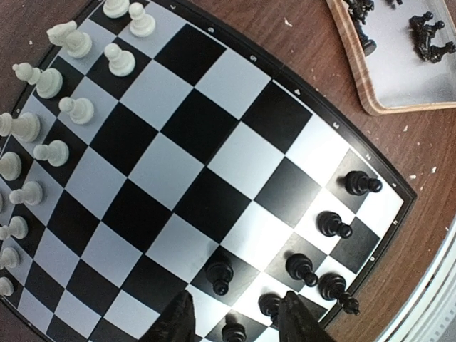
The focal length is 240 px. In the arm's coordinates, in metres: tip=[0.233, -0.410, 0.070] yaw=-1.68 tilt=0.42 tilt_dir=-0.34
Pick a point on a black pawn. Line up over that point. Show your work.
Black pawn: at (234, 330)
Spot straight below the gripper: (230, 268)
Error right in the picture ≈ 0.002 m
Error up in the picture ≈ -0.046 m
Picture right, in the arm's axes = (cos(yaw), sin(yaw)) = (cos(-1.68), sin(-1.68)) = (-0.109, -0.994)
Picture up, in the arm's axes = (-sin(yaw), cos(yaw)) = (0.994, -0.109)
Move = error right × picture right + error up × picture up = 0.002 × (-0.109, -0.994) + (-0.046) × (0.994, -0.109) = (-0.046, 0.003) m
Goal = tip + move = (0.233, -0.410) + (-0.046, 0.003) = (0.187, -0.407) m
Distance to move = √((-0.046)² + 0.003²) = 0.046 m
Already lined up (within 0.02 m)? 0.046 ≥ 0.02, so no
